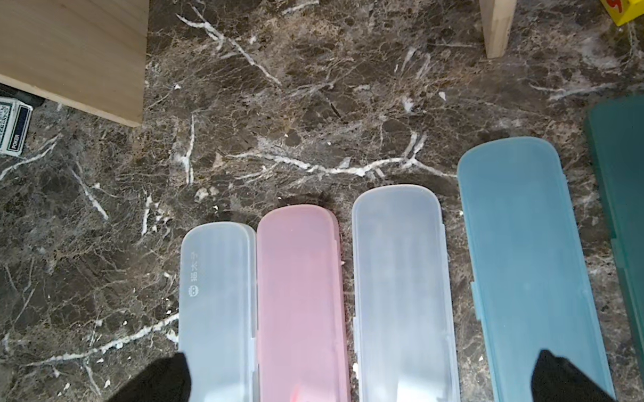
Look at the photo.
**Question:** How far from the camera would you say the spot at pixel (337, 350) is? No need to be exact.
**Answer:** ~12 in

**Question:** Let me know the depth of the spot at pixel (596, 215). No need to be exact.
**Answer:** ~10 in

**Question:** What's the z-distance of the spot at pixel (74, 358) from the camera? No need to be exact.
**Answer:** ~17 in

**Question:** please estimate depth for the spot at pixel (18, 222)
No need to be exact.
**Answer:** ~19 in

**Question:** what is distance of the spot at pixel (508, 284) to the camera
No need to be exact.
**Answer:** ~10 in

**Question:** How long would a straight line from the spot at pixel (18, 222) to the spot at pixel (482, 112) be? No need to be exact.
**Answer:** ~21 in

